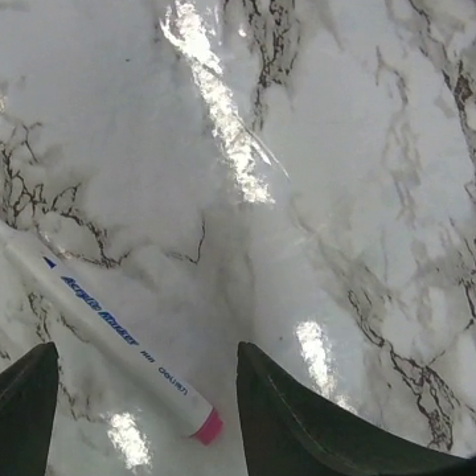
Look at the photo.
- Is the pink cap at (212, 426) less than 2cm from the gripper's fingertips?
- Nope.
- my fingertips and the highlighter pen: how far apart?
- Roughly 3.7cm.
